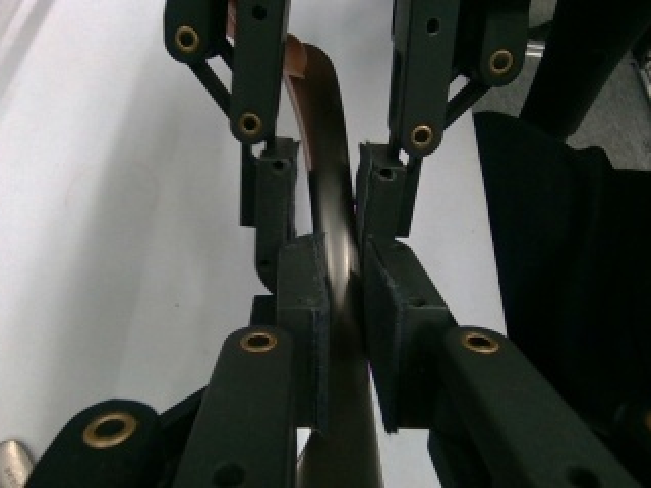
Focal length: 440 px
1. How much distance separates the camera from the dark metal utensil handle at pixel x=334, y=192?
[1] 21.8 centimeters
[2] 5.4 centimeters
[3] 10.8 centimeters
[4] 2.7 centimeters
3
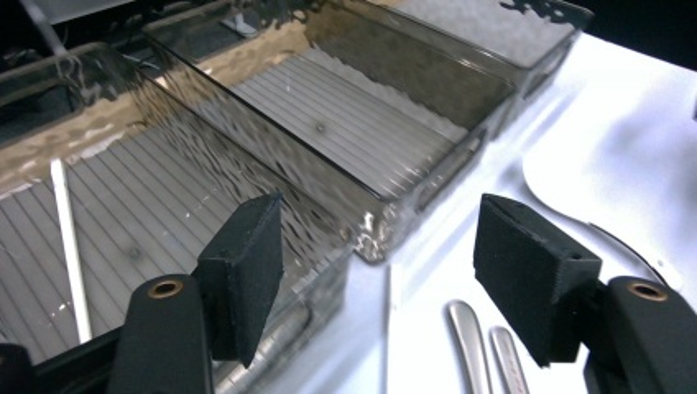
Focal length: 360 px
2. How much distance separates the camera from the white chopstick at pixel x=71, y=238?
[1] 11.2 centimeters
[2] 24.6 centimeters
2
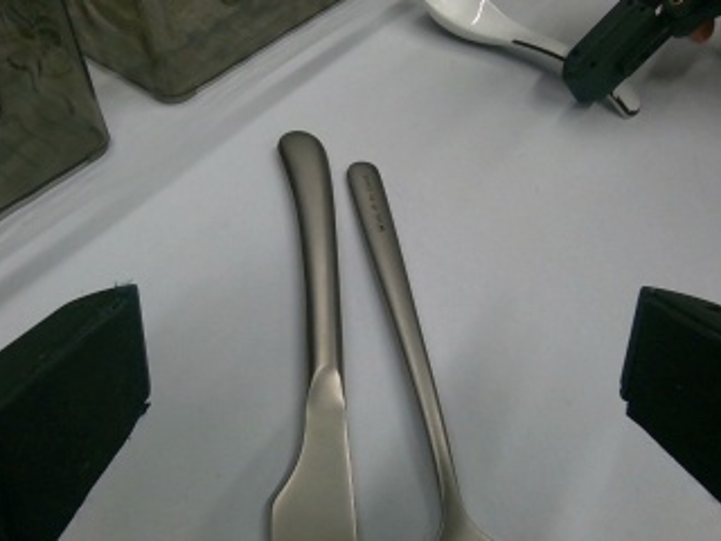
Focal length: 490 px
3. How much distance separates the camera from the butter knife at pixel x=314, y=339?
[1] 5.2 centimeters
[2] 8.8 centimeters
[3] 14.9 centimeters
3
